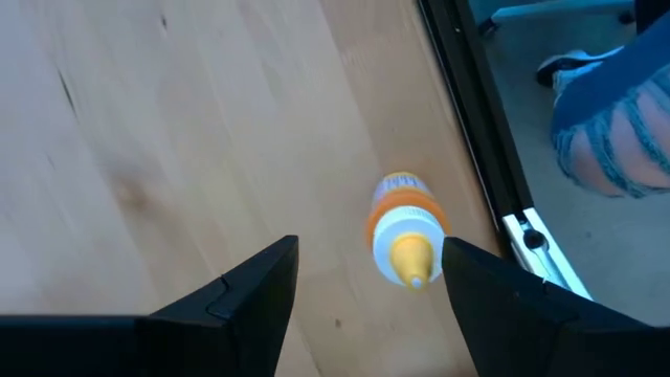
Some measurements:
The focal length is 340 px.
shallower of the small bottle at column 406, row 240 and pixel column 118, row 202: small bottle at column 406, row 240
shallower of the black frame rail at column 476, row 136 and pixel column 59, row 119: black frame rail at column 476, row 136
measured depth of pixel column 248, row 132 (centimeters): 22.0
the small bottle at column 406, row 240 ↔ pixel column 248, row 132 distance (centimeters): 14.2
straight-line distance the black frame rail at column 476, row 136 to pixel column 205, row 37 (centimeters): 17.9
pixel column 355, row 147 / pixel column 118, row 202 distance (centimeters): 17.5
measured depth of pixel column 53, row 18 (centimeters): 22.5
pixel column 53, row 18 → pixel column 512, row 240 length (centimeters): 33.0
